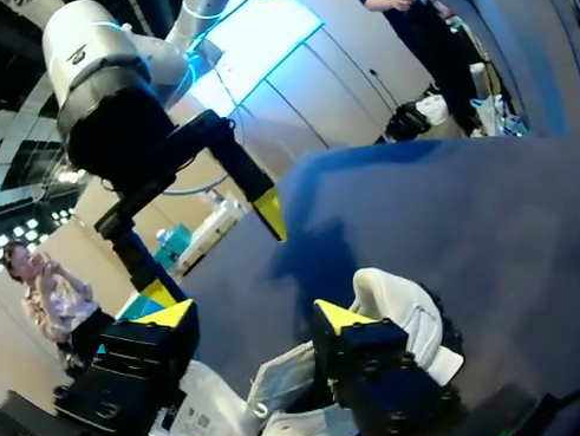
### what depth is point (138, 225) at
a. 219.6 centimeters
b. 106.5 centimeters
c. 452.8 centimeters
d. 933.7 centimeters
a

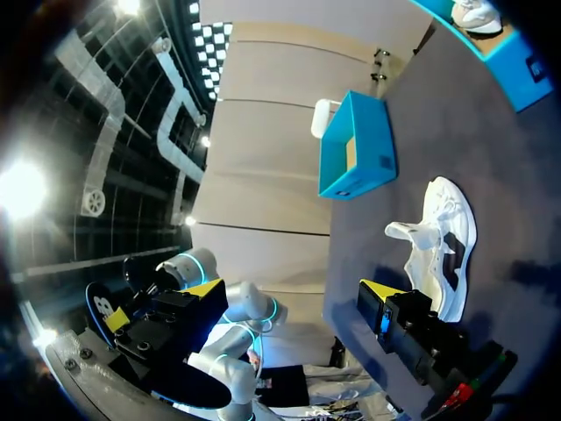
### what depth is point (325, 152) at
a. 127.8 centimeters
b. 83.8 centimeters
b

